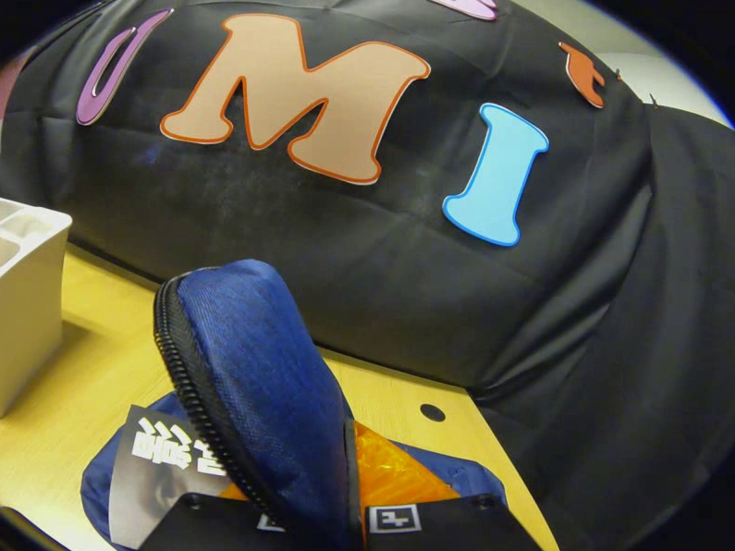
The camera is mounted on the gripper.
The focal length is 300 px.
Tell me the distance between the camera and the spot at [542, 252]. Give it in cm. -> Approx. 51.6 centimeters
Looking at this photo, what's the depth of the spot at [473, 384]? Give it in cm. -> Approx. 60.0 centimeters
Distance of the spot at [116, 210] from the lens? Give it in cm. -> Approx. 38.0 centimeters
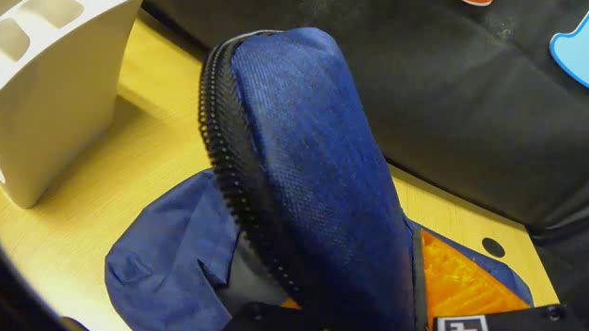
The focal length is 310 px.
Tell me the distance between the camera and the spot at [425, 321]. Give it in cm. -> Approx. 7.1 centimeters
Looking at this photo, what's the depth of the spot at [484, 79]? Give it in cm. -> Approx. 34.9 centimeters
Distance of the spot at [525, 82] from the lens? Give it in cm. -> Approx. 32.6 centimeters
